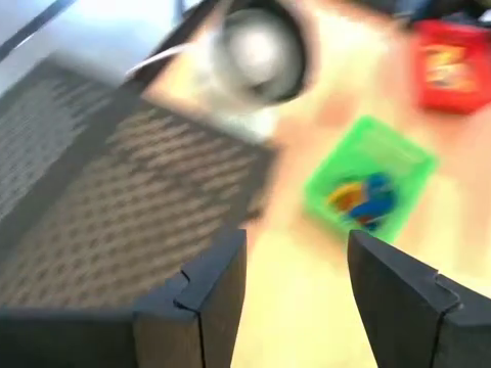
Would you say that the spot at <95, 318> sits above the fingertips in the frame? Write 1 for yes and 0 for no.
0.
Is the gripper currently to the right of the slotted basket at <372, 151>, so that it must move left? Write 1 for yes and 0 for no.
0
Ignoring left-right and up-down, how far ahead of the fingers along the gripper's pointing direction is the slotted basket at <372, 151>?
It's 357 mm.
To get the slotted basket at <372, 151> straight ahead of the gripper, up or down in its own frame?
It's down in the gripper's frame.
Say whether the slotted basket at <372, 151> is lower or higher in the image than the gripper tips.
The slotted basket at <372, 151> is higher in the image.
